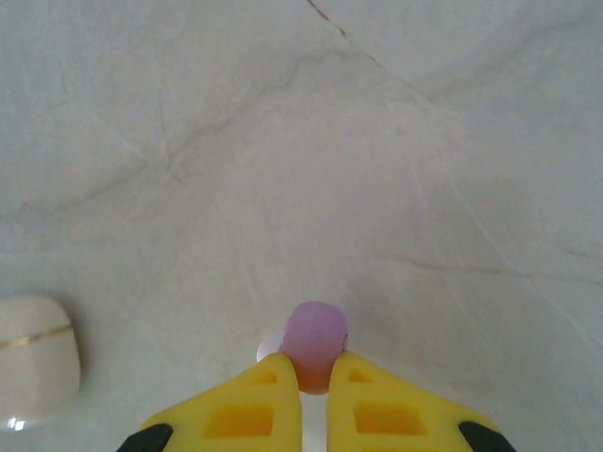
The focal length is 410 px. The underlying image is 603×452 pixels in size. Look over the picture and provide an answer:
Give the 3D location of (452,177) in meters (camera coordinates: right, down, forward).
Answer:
(0.040, -0.013, 0.106)

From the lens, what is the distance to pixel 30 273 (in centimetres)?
16.1

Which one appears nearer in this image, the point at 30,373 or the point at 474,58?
the point at 474,58

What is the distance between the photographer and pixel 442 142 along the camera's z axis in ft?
0.350

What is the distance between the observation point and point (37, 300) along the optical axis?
0.472 feet

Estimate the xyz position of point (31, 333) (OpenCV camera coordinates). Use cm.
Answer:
(-8.9, 3.5, 13.5)

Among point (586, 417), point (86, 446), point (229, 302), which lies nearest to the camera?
point (586, 417)

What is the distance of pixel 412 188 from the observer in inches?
4.32

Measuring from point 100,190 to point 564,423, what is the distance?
0.517 feet

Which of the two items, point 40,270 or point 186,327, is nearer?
point 186,327

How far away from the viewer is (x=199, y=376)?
0.135 m

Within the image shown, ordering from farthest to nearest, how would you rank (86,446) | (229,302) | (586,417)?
(86,446)
(229,302)
(586,417)

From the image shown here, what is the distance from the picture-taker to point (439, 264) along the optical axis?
0.353ft

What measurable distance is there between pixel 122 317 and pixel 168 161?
0.190 ft

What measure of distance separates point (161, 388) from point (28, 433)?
0.071m

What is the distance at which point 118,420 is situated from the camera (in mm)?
147

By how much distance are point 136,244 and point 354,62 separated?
0.093m

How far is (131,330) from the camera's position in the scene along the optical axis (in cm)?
14.4

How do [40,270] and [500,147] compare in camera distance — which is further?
[40,270]

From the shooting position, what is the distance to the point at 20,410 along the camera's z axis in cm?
13.4

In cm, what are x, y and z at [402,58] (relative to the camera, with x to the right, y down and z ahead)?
(2.7, -4.5, 11.0)

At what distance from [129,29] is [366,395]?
140 millimetres

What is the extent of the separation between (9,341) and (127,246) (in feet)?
0.154
